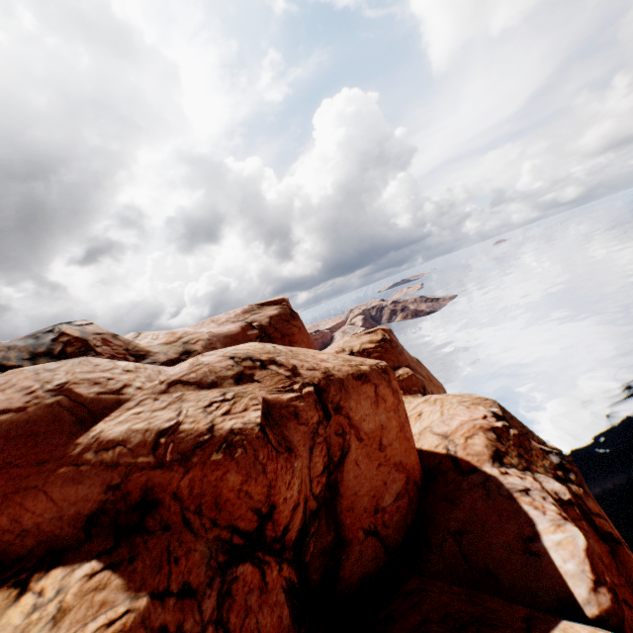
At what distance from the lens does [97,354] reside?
15.3 meters

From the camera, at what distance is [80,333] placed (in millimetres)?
16172

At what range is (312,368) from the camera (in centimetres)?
1688

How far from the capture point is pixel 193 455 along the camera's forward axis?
10.3 metres

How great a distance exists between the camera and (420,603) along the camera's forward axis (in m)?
11.1

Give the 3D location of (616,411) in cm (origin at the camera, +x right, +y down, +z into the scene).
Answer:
(3696, 1175, 3897)

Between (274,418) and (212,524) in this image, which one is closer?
(212,524)

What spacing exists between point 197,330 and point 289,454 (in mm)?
13641

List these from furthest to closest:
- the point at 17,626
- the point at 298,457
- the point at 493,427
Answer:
the point at 493,427 → the point at 298,457 → the point at 17,626

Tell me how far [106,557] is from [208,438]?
148 inches

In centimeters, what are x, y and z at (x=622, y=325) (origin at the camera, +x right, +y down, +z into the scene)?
(5728, 176, 5922)

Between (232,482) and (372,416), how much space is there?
30.7ft

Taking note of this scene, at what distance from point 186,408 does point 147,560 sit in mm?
4708

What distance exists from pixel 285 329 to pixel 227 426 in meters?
13.5

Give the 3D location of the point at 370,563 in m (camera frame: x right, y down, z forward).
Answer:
(2.54, 11.63, 14.91)

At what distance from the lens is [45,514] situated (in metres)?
8.90

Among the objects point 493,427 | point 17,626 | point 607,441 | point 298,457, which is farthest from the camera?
point 607,441

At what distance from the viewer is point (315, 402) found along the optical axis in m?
14.4

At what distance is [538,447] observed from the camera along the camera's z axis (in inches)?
755

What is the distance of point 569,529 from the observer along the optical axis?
44.9 ft

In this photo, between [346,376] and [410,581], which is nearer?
[410,581]

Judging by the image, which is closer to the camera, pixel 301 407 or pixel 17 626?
pixel 17 626

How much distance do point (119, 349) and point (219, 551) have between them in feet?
37.2
